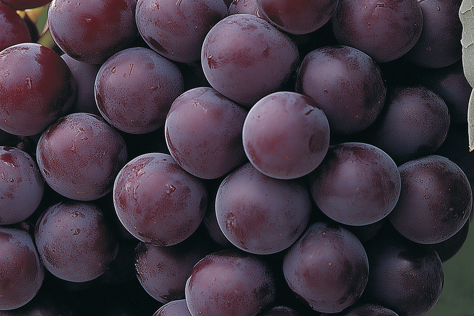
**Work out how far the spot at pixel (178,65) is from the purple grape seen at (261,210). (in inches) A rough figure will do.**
2 inches

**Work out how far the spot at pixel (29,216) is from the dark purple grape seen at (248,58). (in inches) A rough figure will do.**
3 inches

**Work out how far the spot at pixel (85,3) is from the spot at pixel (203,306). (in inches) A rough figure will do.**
3 inches

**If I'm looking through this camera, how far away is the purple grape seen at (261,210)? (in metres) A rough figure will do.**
0.20 metres

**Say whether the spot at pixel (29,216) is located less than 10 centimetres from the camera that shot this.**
no

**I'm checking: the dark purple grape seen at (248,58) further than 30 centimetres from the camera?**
no

